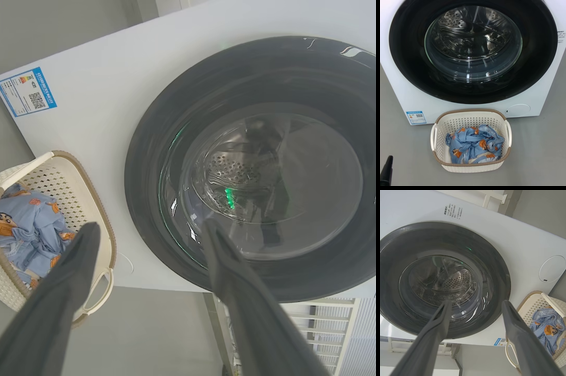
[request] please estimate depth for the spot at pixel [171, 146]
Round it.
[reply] About 40 centimetres.
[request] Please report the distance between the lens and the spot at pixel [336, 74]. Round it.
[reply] About 32 centimetres.
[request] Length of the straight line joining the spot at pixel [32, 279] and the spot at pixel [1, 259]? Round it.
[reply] About 14 centimetres.
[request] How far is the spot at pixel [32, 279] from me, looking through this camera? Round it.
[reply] About 42 centimetres.
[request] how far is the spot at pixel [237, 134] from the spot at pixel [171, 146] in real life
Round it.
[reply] About 12 centimetres.
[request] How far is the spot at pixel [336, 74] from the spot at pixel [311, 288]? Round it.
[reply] About 38 centimetres.
